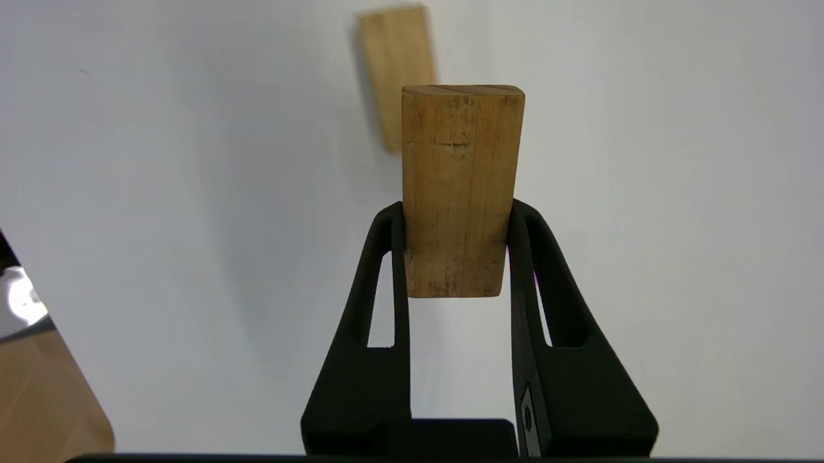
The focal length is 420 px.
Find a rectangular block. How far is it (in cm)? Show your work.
Location: (393, 29)
Endpoints: (372, 84), (433, 72)
Size in the image = sqrt((433 - 372)**2 + (84 - 72)**2) = 62 px
Real size ~ 3.1 cm
Depth = focal length * real size / size in the image = 420 * 3.1 / 62 = 21.0 cm
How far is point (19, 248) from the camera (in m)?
0.225
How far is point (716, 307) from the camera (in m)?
0.326
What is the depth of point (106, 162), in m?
0.223
